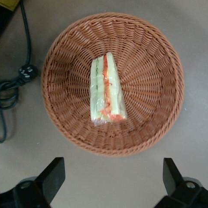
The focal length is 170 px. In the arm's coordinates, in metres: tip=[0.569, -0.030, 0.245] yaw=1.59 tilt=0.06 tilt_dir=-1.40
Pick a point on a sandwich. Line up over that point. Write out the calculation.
Sandwich: pixel (105, 90)
Spot straight below the gripper: (126, 117)
Error right in the image ≈ -0.033 m
Error up in the image ≈ 0.056 m
Image right, in the arm's axes = (cos(yaw), sin(yaw)) = (cos(1.59), sin(1.59)) = (-0.019, 1.000)
Image up, in the arm's axes = (-sin(yaw), cos(yaw)) = (-1.000, -0.019)
Move = error right × image right + error up × image up = -0.033 × (-0.019, 1.000) + 0.056 × (-1.000, -0.019) = (-0.055, -0.034) m
Target = tip + move = (0.569, -0.030) + (-0.055, -0.034) = (0.514, -0.064) m
Length of the move = √((-0.055)² + (-0.034)²) = 0.065 m
Lined up before the move (within 0.02 m)? 0.065 ≥ 0.02, so no
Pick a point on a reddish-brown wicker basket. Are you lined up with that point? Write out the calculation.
Reddish-brown wicker basket: pixel (161, 108)
Spot straight below the gripper: (126, 117)
Error right in the image ≈ 0.074 m
Error up in the image ≈ 0.010 m
Image right, in the arm's axes = (cos(yaw), sin(yaw)) = (cos(1.59), sin(1.59)) = (-0.019, 1.000)
Image up, in the arm's axes = (-sin(yaw), cos(yaw)) = (-1.000, -0.019)
Move = error right × image right + error up × image up = 0.074 × (-0.019, 1.000) + 0.010 × (-1.000, -0.019) = (-0.011, 0.074) m
Target = tip + move = (0.569, -0.030) + (-0.011, 0.074) = (0.558, 0.044) m
Length of the move = √((-0.011)² + 0.074²) = 0.075 m
Lined up (within 0.02 m)? 0.075 ≥ 0.02, so no
